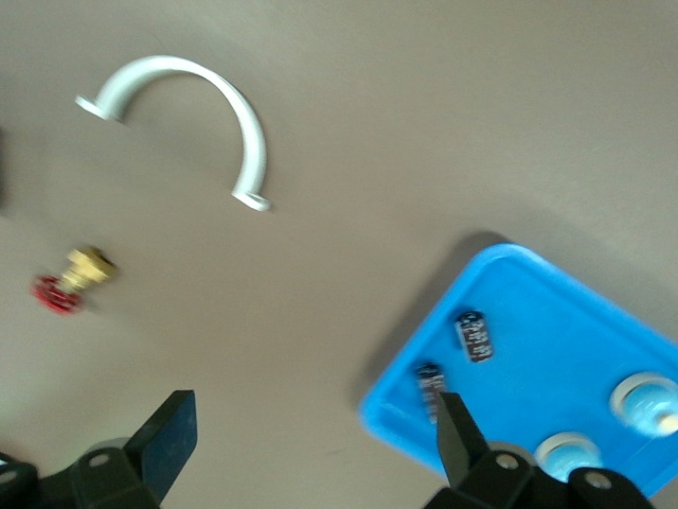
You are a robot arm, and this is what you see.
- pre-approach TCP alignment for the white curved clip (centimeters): 18.5 to the left / 21.2 up
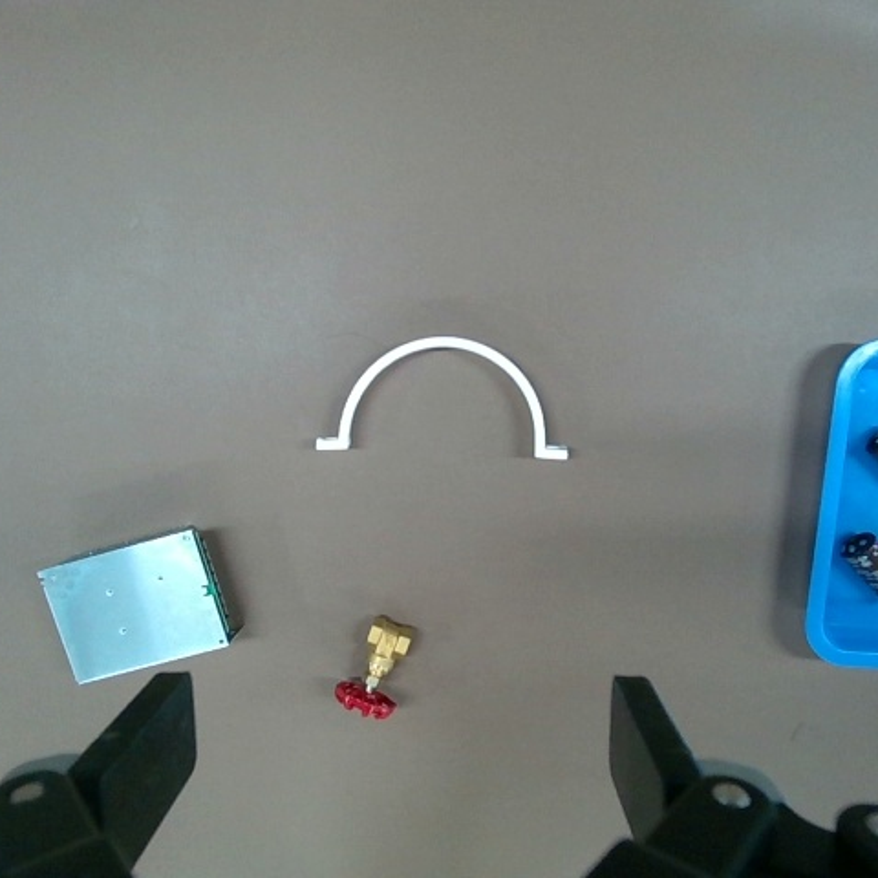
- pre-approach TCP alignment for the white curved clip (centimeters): 0.7 to the right / 10.8 up
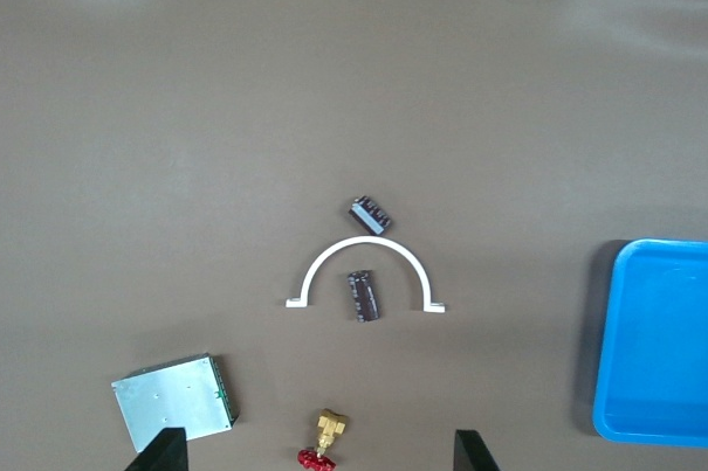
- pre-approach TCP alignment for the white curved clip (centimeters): 5.8 to the left / 0.3 up
